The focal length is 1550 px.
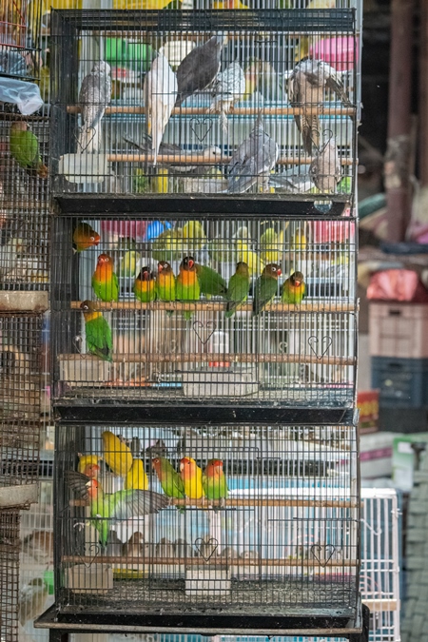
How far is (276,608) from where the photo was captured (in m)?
4.98

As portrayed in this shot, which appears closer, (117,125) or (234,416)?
(234,416)

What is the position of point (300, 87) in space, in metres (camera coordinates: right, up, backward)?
(0.29, 0.79, -5.23)

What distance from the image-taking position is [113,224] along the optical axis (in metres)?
6.09

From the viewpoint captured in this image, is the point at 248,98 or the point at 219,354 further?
the point at 248,98

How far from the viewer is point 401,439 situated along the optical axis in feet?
23.9

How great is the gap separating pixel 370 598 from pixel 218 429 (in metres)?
0.92

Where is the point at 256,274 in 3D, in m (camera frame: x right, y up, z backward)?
(0.15, 0.16, -5.37)

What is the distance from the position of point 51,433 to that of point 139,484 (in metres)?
1.29

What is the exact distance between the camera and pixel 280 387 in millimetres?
5551

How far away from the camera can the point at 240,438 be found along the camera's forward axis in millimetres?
5578

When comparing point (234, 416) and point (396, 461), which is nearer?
point (234, 416)

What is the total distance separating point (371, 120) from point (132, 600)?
9.87 ft

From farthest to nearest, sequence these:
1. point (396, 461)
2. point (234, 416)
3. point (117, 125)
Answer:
point (396, 461) → point (117, 125) → point (234, 416)

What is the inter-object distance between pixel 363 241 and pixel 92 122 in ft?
8.05

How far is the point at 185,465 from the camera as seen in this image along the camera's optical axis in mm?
5195

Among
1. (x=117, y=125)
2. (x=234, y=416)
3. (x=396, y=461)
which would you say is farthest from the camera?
(x=396, y=461)

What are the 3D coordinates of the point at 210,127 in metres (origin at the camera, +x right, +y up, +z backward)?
(-0.01, 0.66, -5.30)

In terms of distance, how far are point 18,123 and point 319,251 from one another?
1138mm

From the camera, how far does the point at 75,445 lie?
563cm

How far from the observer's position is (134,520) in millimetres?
5480

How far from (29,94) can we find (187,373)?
1086mm

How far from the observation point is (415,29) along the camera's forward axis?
283 inches
